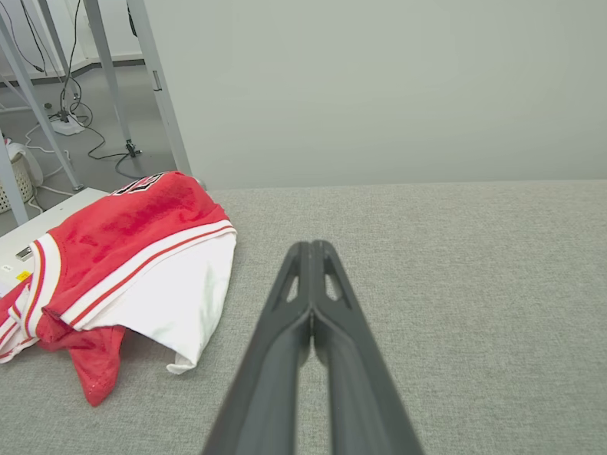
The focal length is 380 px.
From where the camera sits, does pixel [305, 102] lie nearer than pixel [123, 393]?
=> no
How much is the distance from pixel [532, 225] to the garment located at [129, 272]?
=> Estimated: 13.6 in.
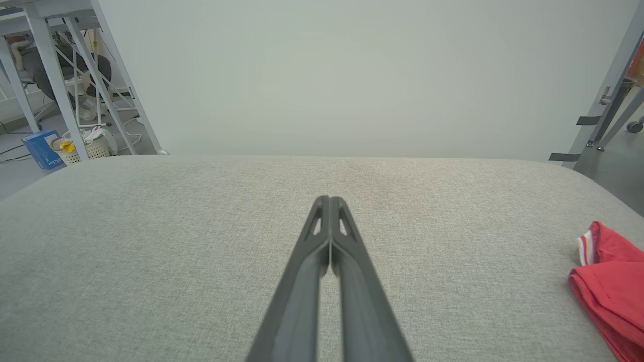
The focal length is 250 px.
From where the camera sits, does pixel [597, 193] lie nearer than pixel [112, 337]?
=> no
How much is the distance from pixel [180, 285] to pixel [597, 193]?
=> Estimated: 20.6 in.
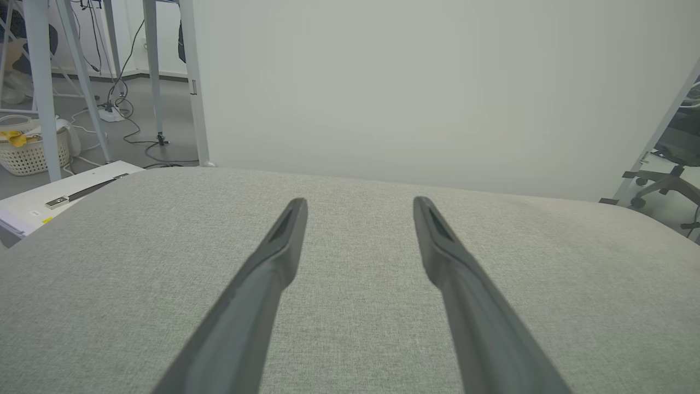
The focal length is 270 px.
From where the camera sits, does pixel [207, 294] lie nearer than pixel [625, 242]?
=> yes
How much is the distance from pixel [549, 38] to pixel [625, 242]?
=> Estimated: 16.2 in.
